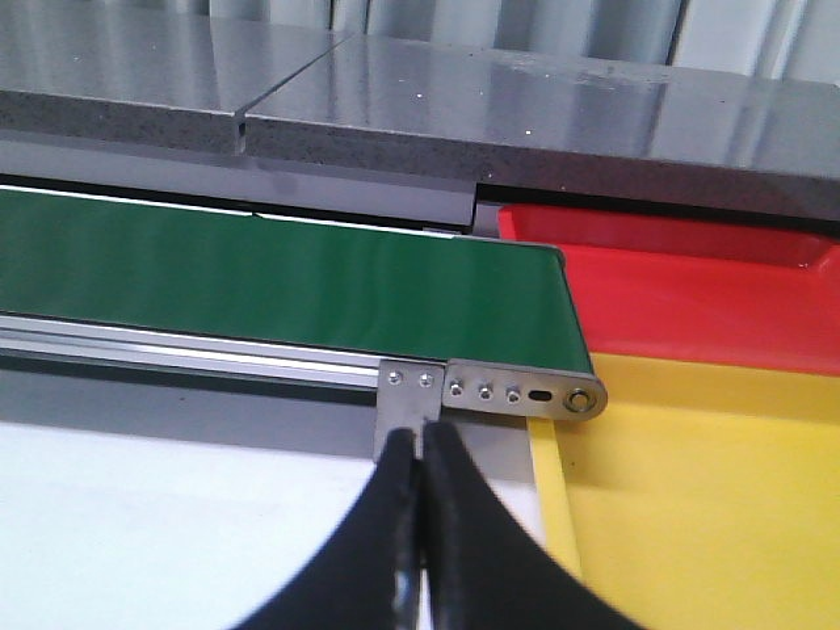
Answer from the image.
Seen from the wrist camera, the yellow tray at [692, 499] is offset from the fingertips by 14.3 centimetres right.
The distance from the camera to the yellow tray at [692, 499] is 34.7 centimetres.
